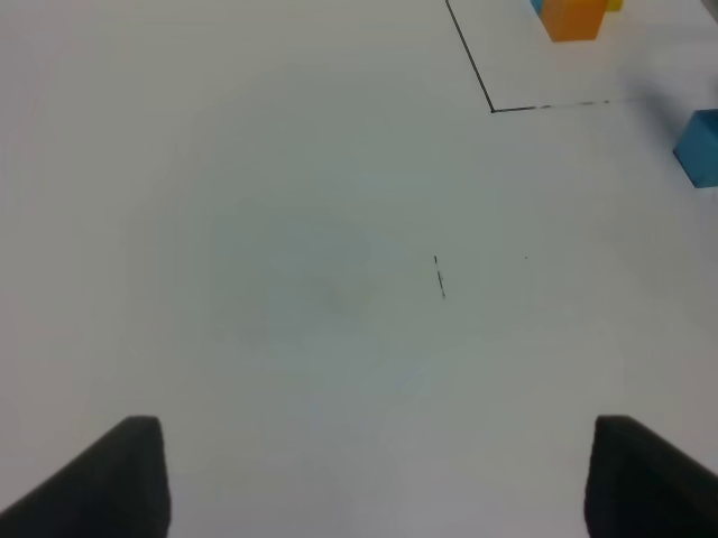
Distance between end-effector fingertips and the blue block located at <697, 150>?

It's 0.446 metres.

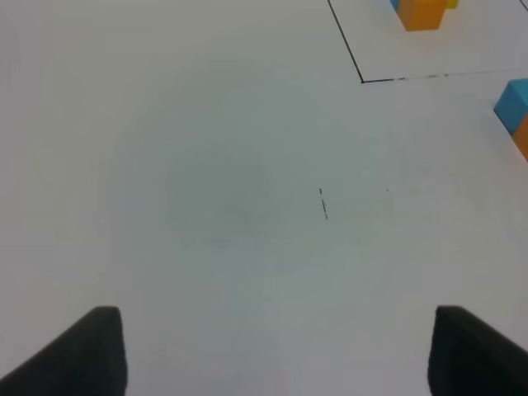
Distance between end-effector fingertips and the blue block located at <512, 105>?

It's 0.446 metres.

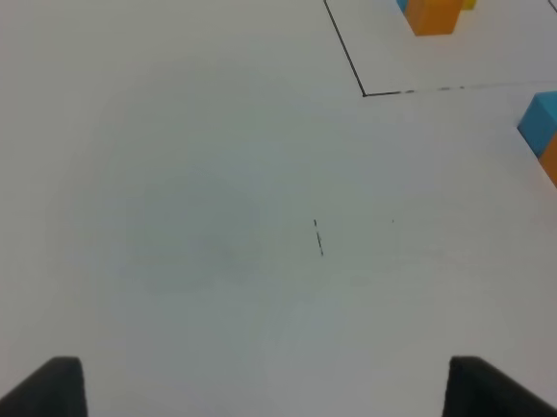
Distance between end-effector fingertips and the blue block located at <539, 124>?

It's 0.446 metres.

